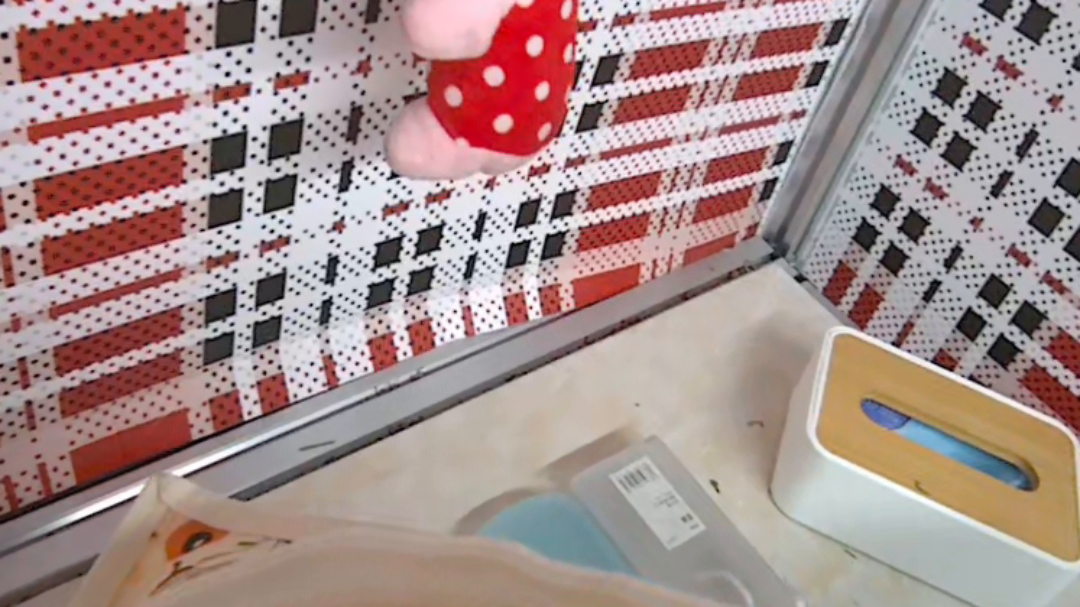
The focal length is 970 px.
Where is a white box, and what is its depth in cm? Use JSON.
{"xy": [988, 539], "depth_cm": 57.8}
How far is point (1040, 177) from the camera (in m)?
0.705
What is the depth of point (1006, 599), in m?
0.600
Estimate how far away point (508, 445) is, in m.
0.613
